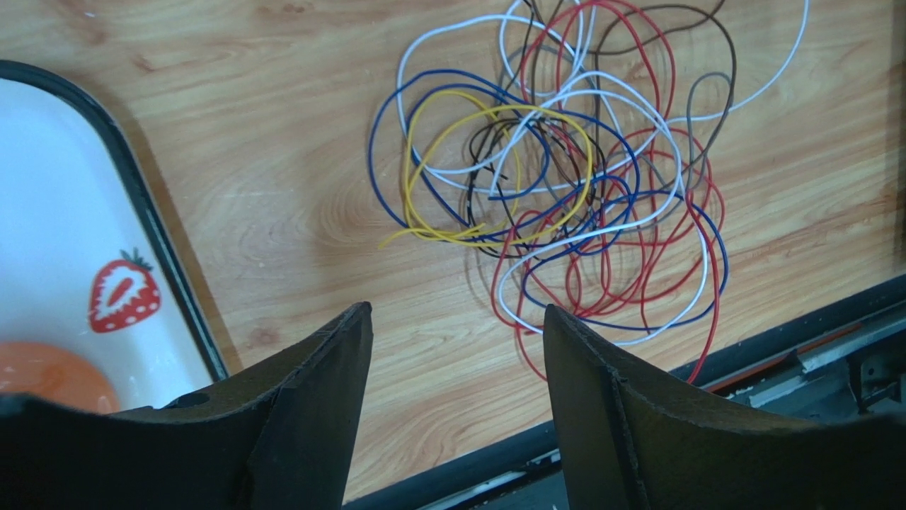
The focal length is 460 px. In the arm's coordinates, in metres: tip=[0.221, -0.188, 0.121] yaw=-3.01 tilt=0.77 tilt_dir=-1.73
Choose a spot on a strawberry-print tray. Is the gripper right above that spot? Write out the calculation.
Strawberry-print tray: at (95, 291)
Going straight down, the gripper lands at: (403, 264)
Gap right in the picture ~ -0.148 m
Gap up in the picture ~ -0.008 m
Picture right, in the arm's axes = (cos(yaw), sin(yaw)) = (cos(-3.01), sin(-3.01)) = (-0.991, -0.131)
Picture up, in the arm's axes = (-sin(yaw), cos(yaw)) = (0.131, -0.991)
Move = gap right * picture right + gap up * picture up = -0.148 * (-0.991, -0.131) + (-0.008) * (0.131, -0.991) = (0.146, 0.027) m
Goal = tip + move = (0.221, -0.188) + (0.146, 0.027) = (0.367, -0.161) m
Distance to move = sqrt(0.146**2 + 0.027**2) = 0.148 m
Lined up (within 0.02 m)? 0.148 >= 0.02, so no
